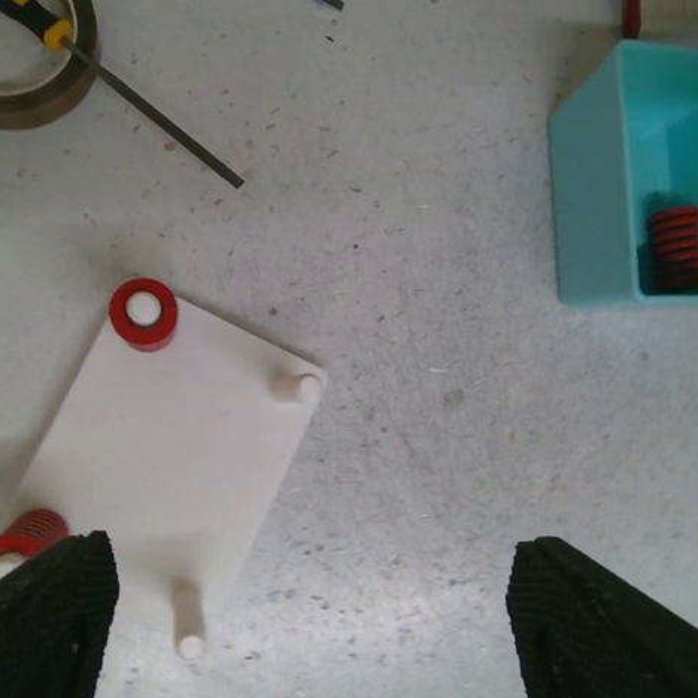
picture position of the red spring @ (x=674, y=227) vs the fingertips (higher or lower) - Higher
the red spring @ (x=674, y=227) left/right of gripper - Right
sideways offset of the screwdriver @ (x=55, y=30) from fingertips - 0.135 metres to the left
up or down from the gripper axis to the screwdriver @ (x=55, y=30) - Up
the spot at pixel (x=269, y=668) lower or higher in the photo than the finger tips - Lower
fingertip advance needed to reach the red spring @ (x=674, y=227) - 0.306 metres
